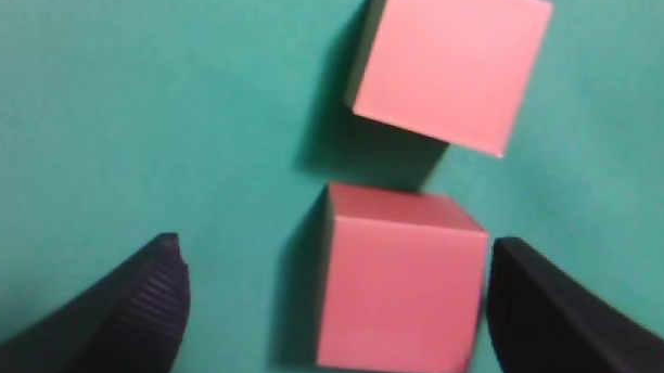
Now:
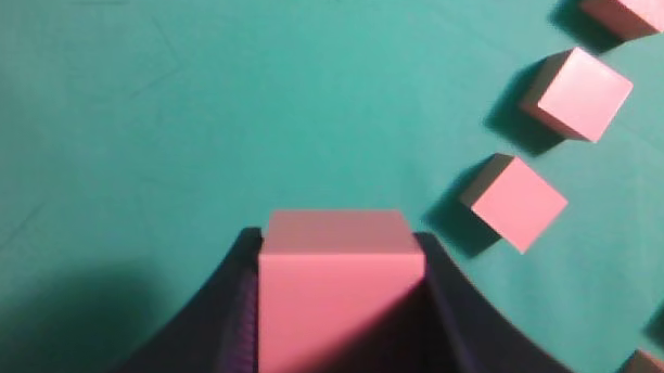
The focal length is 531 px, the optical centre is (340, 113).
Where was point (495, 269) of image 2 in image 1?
[468, 199]
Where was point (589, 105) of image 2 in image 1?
out of view
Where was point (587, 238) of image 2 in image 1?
[610, 72]
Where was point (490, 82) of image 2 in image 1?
out of view
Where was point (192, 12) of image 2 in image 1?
out of view
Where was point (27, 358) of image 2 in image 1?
out of view
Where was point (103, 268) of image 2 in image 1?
out of view
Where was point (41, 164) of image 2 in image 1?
out of view
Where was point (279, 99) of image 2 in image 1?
out of view
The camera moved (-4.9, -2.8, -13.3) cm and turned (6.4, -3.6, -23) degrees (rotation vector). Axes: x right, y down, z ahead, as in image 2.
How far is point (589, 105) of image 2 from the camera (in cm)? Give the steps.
In image 1: out of view, so can't triangulate
Depth ≈ 22.9 cm
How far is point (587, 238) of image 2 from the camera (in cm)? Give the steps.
In image 1: (610, 72)
Lens distortion: small
Without the rotation = (610, 72) rotated by (-6.4, 3.6, 23) degrees = (638, 250)
Shift in x = 638 − 587 = 51 px
Pixels from centre = 638 − 340 = 298 px
Depth = (focal length × move right − pixels from centre × move ahead) / shift = (531 × (-4.9) − 298 × (-13.3)) / 51 = (-2601.9 − (-3963.4)) / 51 = 1361.5 / 51 = 26.7 cm
